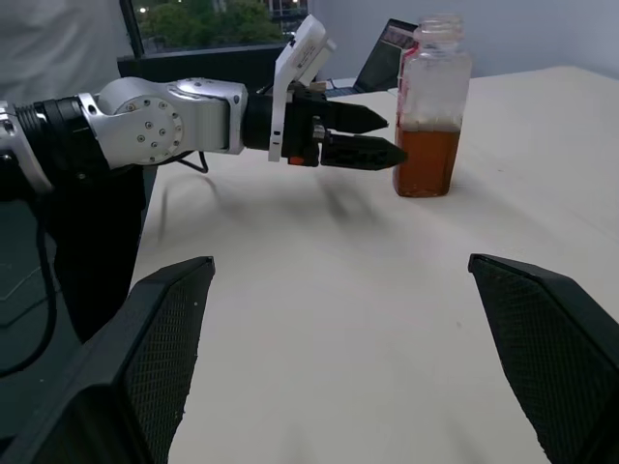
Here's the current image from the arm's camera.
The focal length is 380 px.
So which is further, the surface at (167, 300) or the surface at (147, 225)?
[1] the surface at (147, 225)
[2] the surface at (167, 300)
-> [1]
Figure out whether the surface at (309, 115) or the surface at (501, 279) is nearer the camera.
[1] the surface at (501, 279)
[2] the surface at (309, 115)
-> [1]
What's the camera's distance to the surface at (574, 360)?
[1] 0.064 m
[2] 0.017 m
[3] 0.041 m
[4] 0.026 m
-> [1]
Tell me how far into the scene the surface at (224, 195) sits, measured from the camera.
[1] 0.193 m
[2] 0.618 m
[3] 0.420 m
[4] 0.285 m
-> [3]
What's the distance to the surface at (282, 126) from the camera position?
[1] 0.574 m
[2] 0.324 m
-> [2]
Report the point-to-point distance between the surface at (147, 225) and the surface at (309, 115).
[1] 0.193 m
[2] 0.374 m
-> [1]
